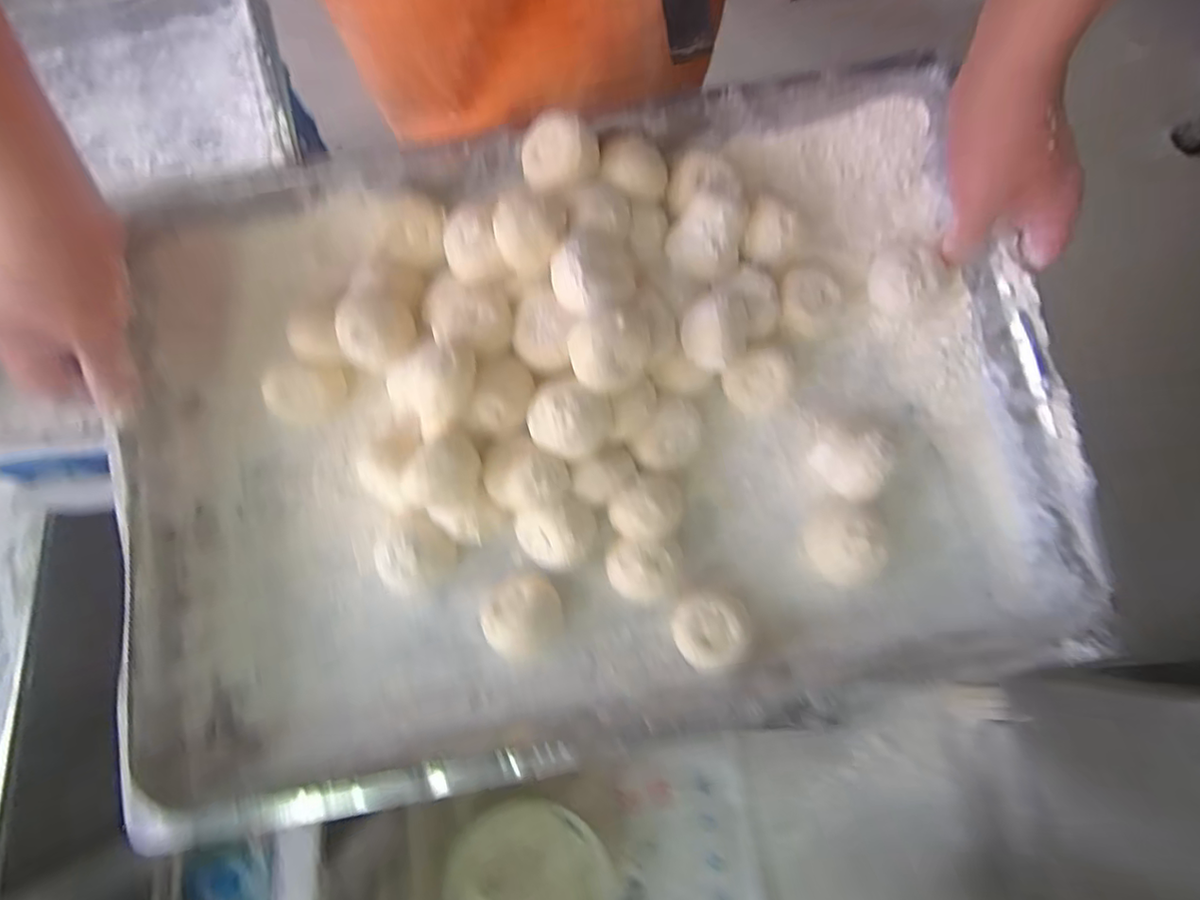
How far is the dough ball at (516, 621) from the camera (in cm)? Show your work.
Edge pixels: (522, 574), (522, 659)
Actual size ≈ 5.4 cm
Apparent size = 659 − 574 = 85 px
Focal length ≈ 570 px
Depth = focal length × actual size / apparent size = 570 × 5.4 / 85 = 36.2 cm
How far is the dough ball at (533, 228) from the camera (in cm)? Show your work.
Edge pixels: (528, 193), (528, 276)
Actual size ≈ 5.1 cm
Apparent size = 276 − 193 = 83 px
Depth = focal length × actual size / apparent size = 570 × 5.1 / 83 = 35.0 cm
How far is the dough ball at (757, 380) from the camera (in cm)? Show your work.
Edge pixels: (720, 380), (793, 380)
Actual size ≈ 4.9 cm
Apparent size = 793 − 720 = 73 px
Depth = focal length × actual size / apparent size = 570 × 4.9 / 73 = 38.3 cm
